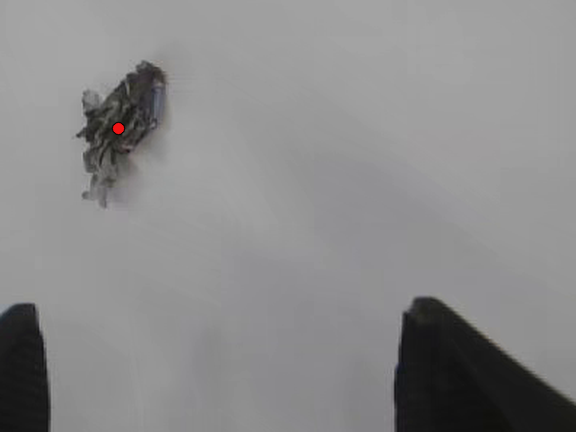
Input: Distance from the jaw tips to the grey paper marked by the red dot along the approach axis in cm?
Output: ~14.8 cm
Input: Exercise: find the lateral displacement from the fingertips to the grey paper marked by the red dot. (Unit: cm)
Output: 3.4 cm to the left
